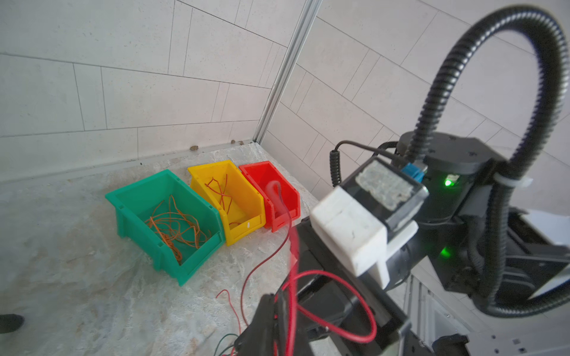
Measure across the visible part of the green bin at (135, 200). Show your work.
Physical size ≈ 18.3 cm
Edge pixels: (128, 185), (207, 258)
Apparent size = √((207 − 128)² + (258 − 185)²) = 108 px
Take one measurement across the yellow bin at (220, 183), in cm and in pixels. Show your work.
Physical size ≈ 18.0 cm
Edge pixels: (208, 164), (251, 231)
Apparent size = √((251 − 208)² + (231 − 164)²) = 80 px
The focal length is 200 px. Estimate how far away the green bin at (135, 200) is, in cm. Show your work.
Distance from the camera = focal length × physical size ÷ apparent size = 200 × 18.3 ÷ 108 = 33.9 cm
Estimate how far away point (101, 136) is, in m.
0.424
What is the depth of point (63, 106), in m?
0.352
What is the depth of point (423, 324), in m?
0.523
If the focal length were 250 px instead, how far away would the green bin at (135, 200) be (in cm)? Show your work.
Distance from the camera = focal length × physical size ÷ apparent size = 250 × 18.3 ÷ 108 = 42.4 cm
